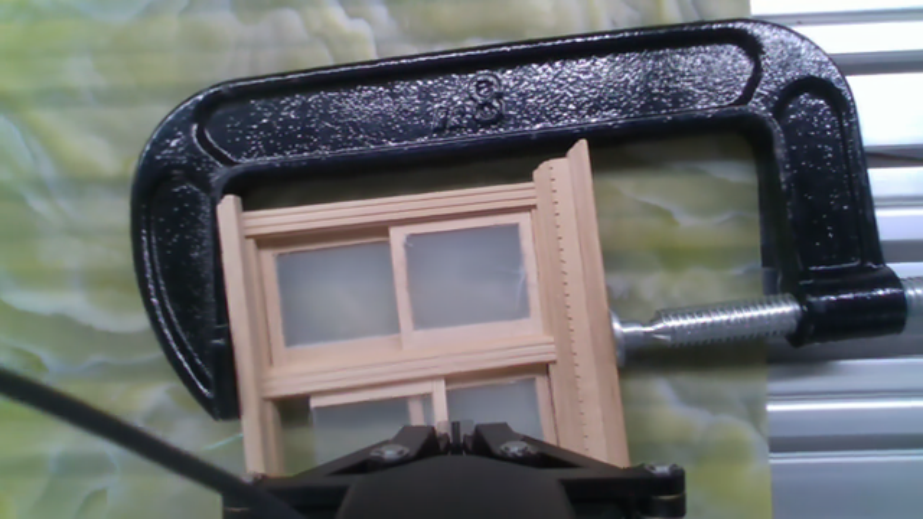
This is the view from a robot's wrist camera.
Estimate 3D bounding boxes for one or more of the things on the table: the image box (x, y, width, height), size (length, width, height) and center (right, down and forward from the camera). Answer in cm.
1. wooden miniature window frame: [218, 141, 411, 333], [14.3, 11.6, 3.3], [-1.5, 2.6, 26.1] cm

